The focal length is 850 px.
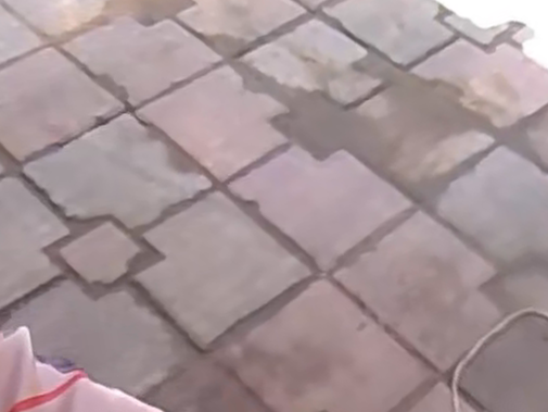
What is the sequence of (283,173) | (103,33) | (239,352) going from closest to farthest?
(239,352) < (283,173) < (103,33)

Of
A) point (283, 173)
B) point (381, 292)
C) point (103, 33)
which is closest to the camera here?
point (381, 292)

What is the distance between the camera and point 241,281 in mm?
1105

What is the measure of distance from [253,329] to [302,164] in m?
0.329

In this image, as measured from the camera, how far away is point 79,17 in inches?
57.93

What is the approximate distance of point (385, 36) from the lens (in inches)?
58.45

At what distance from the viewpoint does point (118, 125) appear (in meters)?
1.284

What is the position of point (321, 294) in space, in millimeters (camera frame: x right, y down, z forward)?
(62, 115, 1111)

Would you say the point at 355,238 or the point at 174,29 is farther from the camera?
the point at 174,29

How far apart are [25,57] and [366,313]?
2.327 ft

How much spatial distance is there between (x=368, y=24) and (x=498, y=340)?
62.7cm

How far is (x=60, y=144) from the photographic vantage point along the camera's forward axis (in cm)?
123.2

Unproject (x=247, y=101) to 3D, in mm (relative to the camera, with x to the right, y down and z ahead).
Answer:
(-42, -163, 1348)

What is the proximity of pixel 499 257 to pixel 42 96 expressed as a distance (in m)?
0.724

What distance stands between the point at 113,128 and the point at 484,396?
650 mm

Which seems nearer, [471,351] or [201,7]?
[471,351]

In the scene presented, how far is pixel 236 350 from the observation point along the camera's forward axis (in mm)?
1016

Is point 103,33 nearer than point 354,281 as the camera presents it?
No

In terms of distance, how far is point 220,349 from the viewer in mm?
1016

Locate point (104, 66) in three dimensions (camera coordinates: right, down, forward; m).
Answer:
(-0.273, -0.224, 1.367)

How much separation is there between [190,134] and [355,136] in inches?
10.07

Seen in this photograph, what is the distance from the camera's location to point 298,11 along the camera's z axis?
5.004 ft

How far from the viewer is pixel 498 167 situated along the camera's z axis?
4.347 ft
